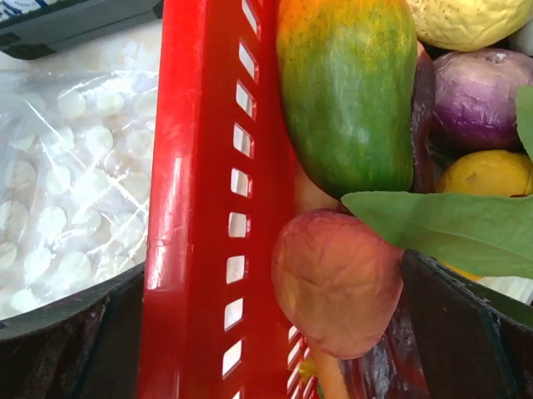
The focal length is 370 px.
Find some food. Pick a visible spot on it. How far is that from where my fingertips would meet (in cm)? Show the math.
Where the fingertips would meet: pixel (290, 257), depth ≈ 14.9 cm
Food: pixel (348, 70), depth ≈ 14.8 cm
Forward = object depth − fingertip depth = 14.8 − 14.9 = -0.1 cm
Right of the fingertips ≈ 2.4 cm
Down from the fingertips ≈ -7.6 cm
Distance = √(forward² + right² + down²) = √((-0.1)² + 2.4² + (-7.6)²) = 8.0 cm
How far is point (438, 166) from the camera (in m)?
0.227
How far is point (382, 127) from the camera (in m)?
0.154
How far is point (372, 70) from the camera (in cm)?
14.8
